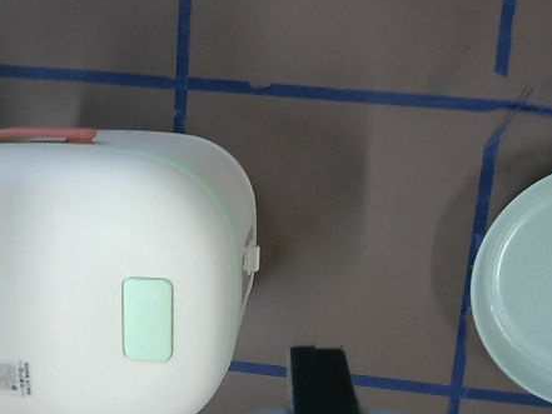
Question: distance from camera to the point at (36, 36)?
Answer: 46.4 cm

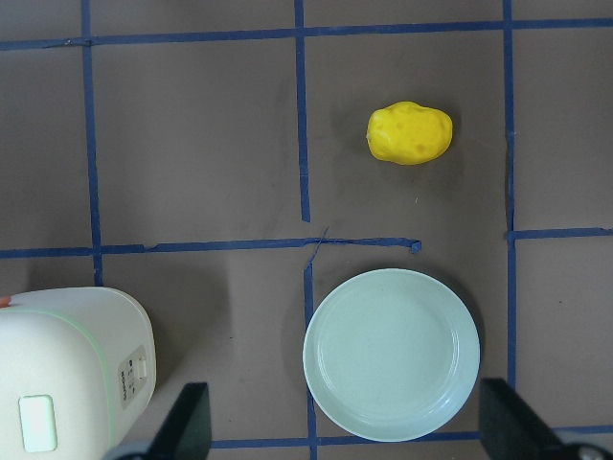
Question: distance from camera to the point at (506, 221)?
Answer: 51.9 cm

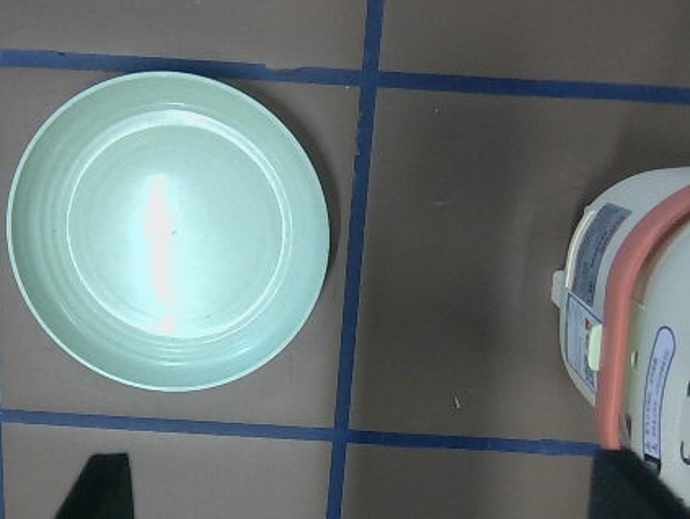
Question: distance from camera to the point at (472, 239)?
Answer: 49.6 cm

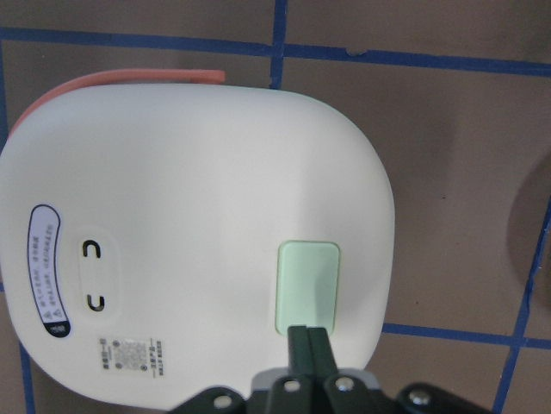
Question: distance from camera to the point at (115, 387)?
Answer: 19.0 cm

